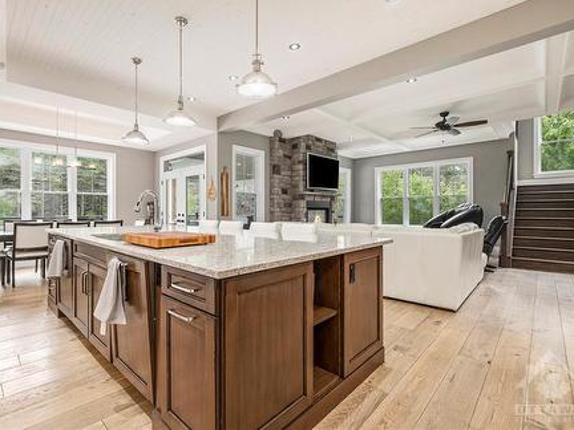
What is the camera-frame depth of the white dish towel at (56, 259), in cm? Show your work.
Opposite edges: (57, 239), (55, 278)
Actual size across the line of sight: about 34.2 cm
Size in pixels = sqrt((57 - 55)^2 + (278 - 239)^2) = 39 px
Focal length: about 310 px
Depth = focal length * actual size / size in pixels = 310 * 34.2 / 39 = 271.8 cm
